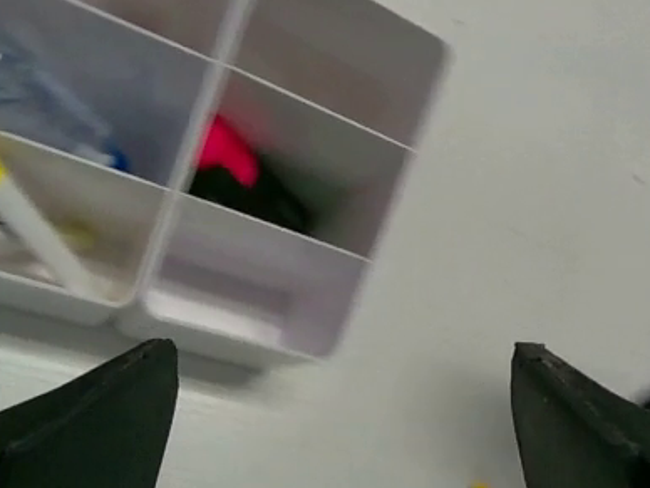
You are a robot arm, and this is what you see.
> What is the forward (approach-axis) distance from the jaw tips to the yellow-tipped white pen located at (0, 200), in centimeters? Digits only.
10.6
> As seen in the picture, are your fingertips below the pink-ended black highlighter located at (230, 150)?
yes
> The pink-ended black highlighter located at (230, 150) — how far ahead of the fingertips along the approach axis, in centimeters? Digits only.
15.5
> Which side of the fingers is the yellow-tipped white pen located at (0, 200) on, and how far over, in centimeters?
left by 13.9
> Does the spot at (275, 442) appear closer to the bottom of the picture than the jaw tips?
yes
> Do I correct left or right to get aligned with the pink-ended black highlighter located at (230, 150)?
left
